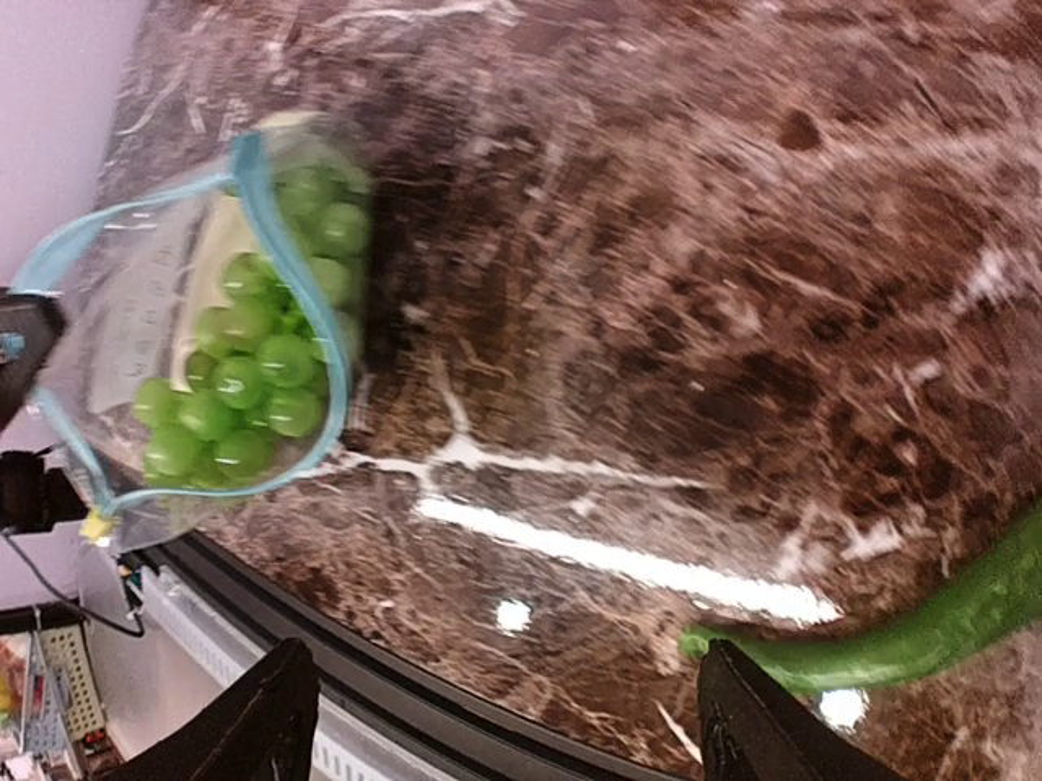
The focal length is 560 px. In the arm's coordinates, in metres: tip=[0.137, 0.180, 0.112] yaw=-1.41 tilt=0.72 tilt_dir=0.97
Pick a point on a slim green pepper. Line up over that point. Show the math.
Slim green pepper: at (946, 633)
Spot straight below the gripper: (672, 546)
Gap right in the picture ≈ 0.097 m
Gap up in the picture ≈ -0.023 m
Picture right, in the arm's axes = (cos(yaw), sin(yaw)) = (cos(-1.41), sin(-1.41)) = (0.160, -0.987)
Picture up, in the arm's axes = (-sin(yaw), cos(yaw)) = (0.987, 0.160)
Move = gap right × picture right + gap up × picture up = 0.097 × (0.160, -0.987) + (-0.023) × (0.987, 0.160) = (-0.007, -0.099) m
Target = tip + move = (0.137, 0.180) + (-0.007, -0.099) = (0.130, 0.081) m
Distance to move = √((-0.007)² + (-0.099)²) = 0.099 m
Lined up before moving (within 0.02 m)? 0.099 ≥ 0.02, so no
